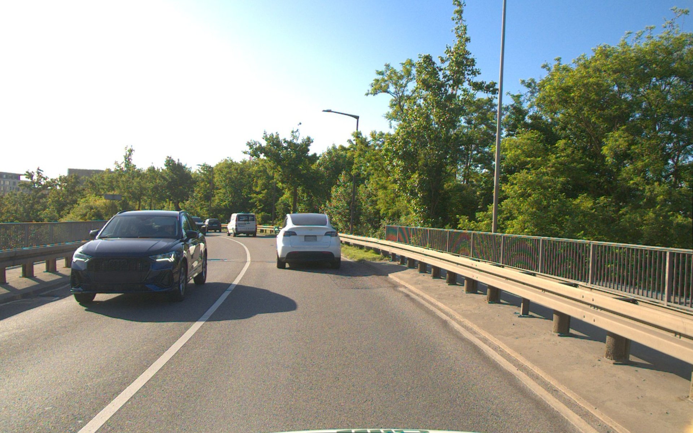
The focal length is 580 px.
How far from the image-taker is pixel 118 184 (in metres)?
72.8

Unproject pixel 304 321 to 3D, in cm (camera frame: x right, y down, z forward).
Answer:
(-69, 149, 840)

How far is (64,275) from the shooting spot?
1399 cm

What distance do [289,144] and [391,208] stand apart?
13416 millimetres

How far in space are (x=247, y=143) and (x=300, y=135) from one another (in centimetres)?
465

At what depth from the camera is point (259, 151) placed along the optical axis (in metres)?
46.2

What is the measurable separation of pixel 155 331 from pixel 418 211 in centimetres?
2024

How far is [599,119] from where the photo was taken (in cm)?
2265

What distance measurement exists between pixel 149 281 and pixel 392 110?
23.9 metres

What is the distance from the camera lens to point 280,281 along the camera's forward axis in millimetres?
13651

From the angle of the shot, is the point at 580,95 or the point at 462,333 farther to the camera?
the point at 580,95

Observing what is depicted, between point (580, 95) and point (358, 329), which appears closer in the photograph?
point (358, 329)

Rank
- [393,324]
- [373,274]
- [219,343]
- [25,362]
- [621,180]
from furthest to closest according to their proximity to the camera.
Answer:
[621,180], [373,274], [393,324], [219,343], [25,362]

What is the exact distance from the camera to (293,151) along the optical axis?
47.3m

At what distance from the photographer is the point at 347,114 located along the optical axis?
42207 millimetres

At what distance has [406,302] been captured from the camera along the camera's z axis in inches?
400

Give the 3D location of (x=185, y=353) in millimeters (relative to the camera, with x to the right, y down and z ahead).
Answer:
(-1831, 1473, 6391)

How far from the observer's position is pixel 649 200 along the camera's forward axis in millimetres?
17494

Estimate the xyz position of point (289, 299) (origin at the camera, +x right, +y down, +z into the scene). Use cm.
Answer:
(-114, 150, 1058)

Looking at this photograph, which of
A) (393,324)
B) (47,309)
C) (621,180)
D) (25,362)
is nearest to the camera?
(25,362)

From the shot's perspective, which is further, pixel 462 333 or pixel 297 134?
pixel 297 134

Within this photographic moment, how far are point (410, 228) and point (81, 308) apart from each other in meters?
18.9

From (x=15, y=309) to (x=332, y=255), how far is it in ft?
28.3
